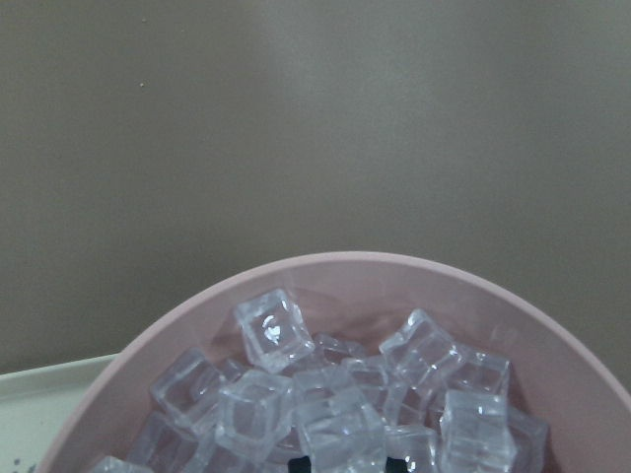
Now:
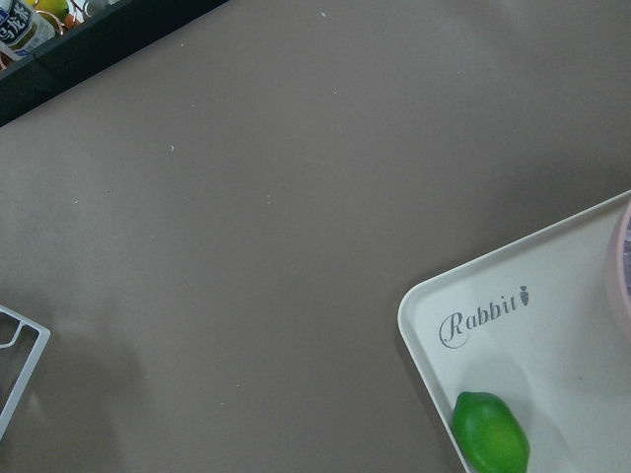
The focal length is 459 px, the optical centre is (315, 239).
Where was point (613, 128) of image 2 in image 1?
[314, 220]
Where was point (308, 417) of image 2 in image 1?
out of view
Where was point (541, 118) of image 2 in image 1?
[221, 178]
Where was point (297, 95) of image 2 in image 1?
out of view
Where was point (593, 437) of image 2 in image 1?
out of view
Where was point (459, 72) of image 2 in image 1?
[139, 84]
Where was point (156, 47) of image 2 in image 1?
out of view
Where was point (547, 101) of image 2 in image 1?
[239, 158]
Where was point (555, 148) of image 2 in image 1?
[221, 226]
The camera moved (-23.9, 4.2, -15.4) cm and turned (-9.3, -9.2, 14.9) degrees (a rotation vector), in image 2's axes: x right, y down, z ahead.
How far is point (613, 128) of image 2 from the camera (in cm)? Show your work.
In image 1: (314, 220)
Lens distortion: small
Corrected for the turn = (314, 220) rotated by (9.3, 9.2, -14.9) degrees = (373, 135)
Disparity in x = 373 - 613 = -240 px
Pixels from centre = 373 - 315 = 58 px
Depth = (focal length * move right - pixels from centre * move ahead) / disparity = (459 * (-23.9) - 58 * (-15.4)) / (-240) = (-10970.1 - (-893.2)) / (-240) = -10076.9 / (-240) = 42.0 cm
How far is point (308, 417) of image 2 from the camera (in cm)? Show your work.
In image 1: out of view, so can't triangulate
Depth ≈ 40.6 cm
